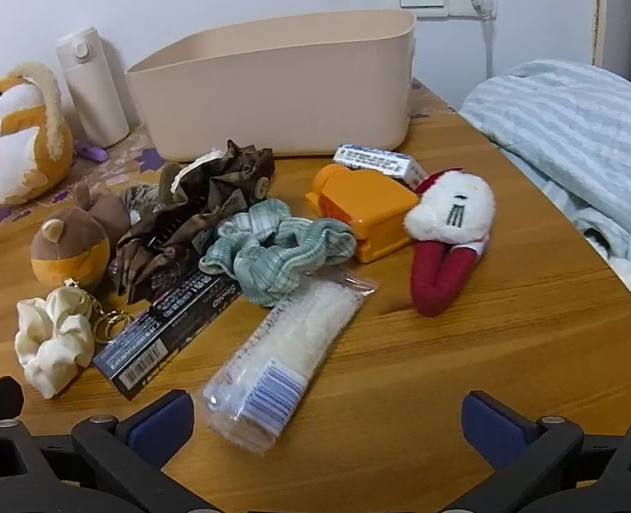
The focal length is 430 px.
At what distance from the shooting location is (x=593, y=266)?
0.258 m

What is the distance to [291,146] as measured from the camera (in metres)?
0.409

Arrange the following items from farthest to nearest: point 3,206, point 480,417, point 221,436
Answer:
point 3,206 > point 221,436 > point 480,417

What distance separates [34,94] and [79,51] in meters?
0.083

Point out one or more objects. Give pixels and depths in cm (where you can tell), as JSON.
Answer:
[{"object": "green scrunchie", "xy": [273, 248], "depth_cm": 23.4}, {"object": "striped blanket", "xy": [608, 161], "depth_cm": 36.1}, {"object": "beige plastic container", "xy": [279, 91], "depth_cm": 36.6}, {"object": "brown scrunchie", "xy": [198, 213], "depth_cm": 26.5}, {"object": "dark box", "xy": [169, 334], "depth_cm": 24.4}, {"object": "clear packet", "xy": [279, 358]}]

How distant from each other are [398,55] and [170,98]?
21.9 centimetres

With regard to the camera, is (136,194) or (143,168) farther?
(143,168)

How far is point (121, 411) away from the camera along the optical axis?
224 mm

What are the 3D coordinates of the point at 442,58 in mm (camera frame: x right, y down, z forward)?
(198, -319, 620)

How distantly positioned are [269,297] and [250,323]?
2.8 centimetres

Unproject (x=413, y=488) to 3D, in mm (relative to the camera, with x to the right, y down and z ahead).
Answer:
(44, 103, 170)

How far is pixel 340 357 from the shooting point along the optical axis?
0.235m

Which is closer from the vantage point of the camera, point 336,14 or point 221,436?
point 221,436

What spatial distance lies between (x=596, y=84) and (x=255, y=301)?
1.577ft

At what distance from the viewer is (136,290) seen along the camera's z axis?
0.792 feet

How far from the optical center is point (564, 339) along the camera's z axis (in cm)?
21.8

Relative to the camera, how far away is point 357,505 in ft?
0.552

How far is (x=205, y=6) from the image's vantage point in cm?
52.6
